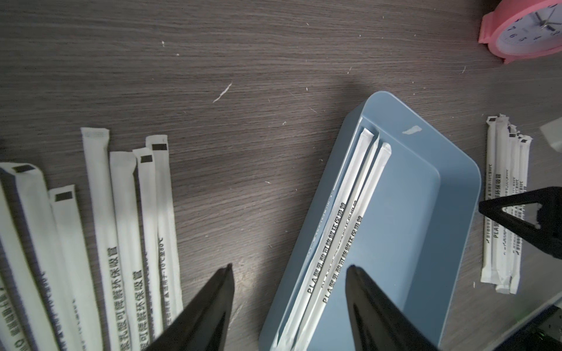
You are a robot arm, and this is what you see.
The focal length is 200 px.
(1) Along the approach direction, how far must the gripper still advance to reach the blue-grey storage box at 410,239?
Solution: About 4.7 in.
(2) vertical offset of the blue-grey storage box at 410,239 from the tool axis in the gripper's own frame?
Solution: Down: 3.7 in.
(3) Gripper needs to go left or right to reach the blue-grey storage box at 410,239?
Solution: Right.
